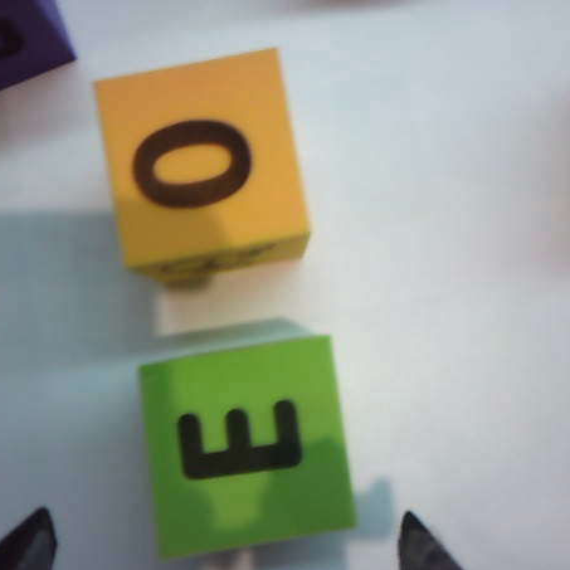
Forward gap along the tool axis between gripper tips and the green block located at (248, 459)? I'd say 4 cm.
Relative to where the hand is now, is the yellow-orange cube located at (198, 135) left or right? Left, that's it.
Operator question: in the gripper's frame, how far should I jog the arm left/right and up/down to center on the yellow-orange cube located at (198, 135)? To line the gripper up with the yellow-orange cube located at (198, 135) in its own frame, it should move 1 cm left and 4 cm up.
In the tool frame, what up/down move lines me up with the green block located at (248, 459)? The TCP, moving up or down in the gripper's own frame to center on the green block located at (248, 459), needs to go 3 cm down.
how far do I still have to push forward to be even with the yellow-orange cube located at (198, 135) The yellow-orange cube located at (198, 135) is 9 cm ahead.
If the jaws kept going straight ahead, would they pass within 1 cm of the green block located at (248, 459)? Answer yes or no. No
